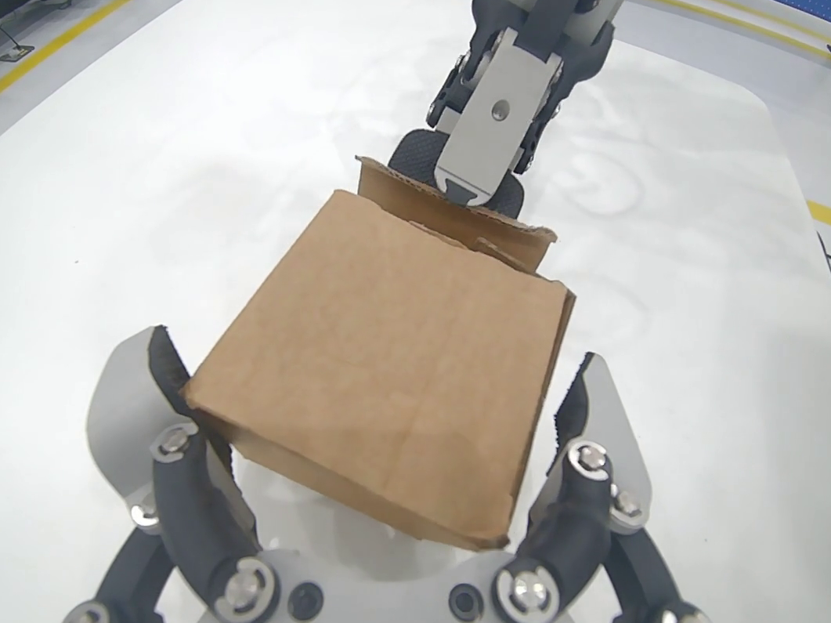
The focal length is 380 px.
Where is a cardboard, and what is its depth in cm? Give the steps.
Pixel: (387, 367)
Opposite edges: (255, 294), (541, 407)
Span in pixels = sqrt((541 - 255)^2 + (407 - 294)^2) = 308 px
Physical span ≈ 8.5 cm
Depth = focal length * physical span / span in pixels = 380 * 8.5 / 308 = 10.5 cm
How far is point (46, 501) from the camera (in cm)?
14.3
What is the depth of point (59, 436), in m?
0.156
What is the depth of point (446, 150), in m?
0.121
